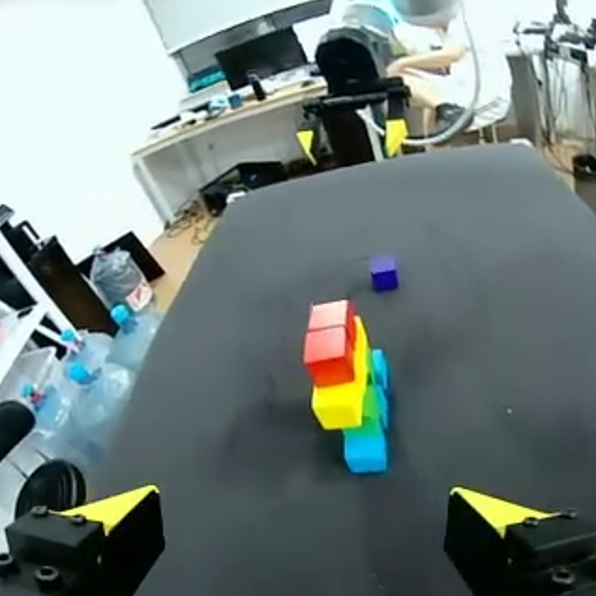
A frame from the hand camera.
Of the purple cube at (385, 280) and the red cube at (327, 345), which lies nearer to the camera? red cube
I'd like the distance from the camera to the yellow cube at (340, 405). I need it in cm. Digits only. 27.8
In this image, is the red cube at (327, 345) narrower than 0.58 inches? nope
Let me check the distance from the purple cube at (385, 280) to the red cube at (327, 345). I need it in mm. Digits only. 223
